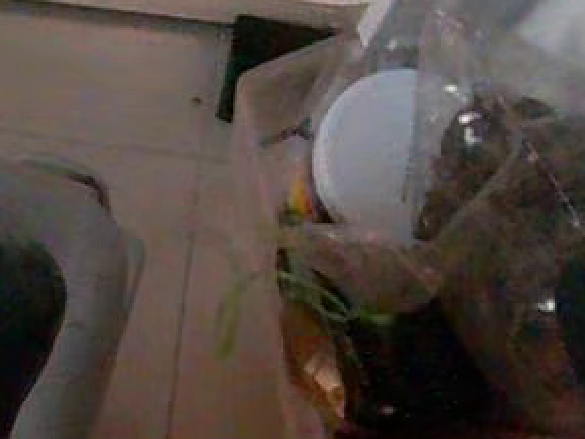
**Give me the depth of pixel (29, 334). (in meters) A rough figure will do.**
The depth is 0.09 m.

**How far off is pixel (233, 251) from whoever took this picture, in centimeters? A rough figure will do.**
Depth: 49 cm.

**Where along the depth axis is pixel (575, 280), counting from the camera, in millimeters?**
103 mm, roughly.

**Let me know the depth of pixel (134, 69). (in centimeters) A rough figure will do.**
Roughly 49 cm.

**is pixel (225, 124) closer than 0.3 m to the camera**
Nope

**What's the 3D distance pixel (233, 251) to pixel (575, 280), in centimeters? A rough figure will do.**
I get 39 cm.

